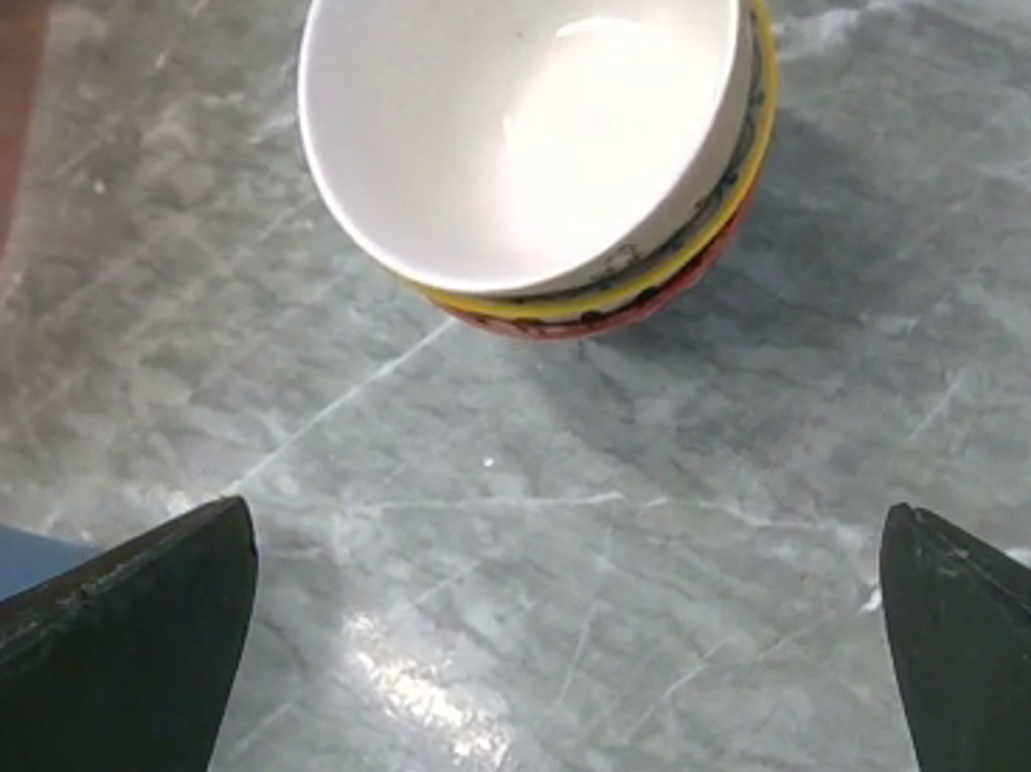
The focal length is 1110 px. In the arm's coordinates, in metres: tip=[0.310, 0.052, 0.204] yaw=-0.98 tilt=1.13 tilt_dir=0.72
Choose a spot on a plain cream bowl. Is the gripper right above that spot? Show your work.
Plain cream bowl: at (526, 63)
Where the gripper would land: (760, 605)
Offset right in the picture: about -0.054 m
Offset up in the picture: about 0.152 m
Picture right, in the arm's axes = (cos(yaw), sin(yaw)) = (cos(-0.98), sin(-0.98)) = (0.557, -0.830)
Picture up, in the arm's axes = (-sin(yaw), cos(yaw)) = (0.830, 0.557)
Move = offset right * picture right + offset up * picture up = -0.054 * (0.557, -0.830) + 0.152 * (0.830, 0.557) = (0.096, 0.129) m
Goal = tip + move = (0.310, 0.052) + (0.096, 0.129) = (0.406, 0.181) m
Distance to move = sqrt(0.096^2 + 0.129^2) = 0.161 m
Lined up (within 0.02 m)? 0.161 >= 0.02, so no
